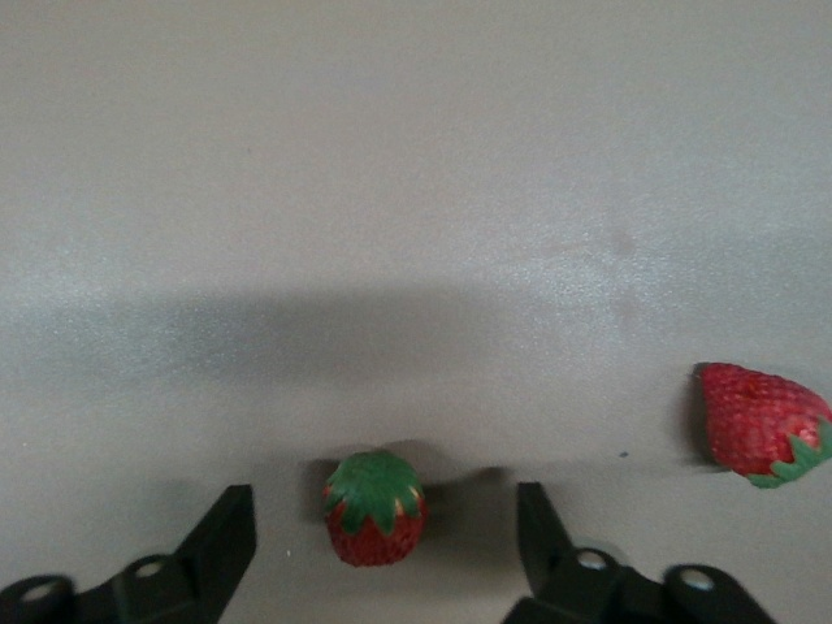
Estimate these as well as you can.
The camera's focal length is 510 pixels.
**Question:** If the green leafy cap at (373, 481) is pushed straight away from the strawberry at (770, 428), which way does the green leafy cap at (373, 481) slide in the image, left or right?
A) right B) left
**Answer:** B)

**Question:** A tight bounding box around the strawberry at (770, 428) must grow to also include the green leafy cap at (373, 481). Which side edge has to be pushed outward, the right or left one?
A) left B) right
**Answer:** A)

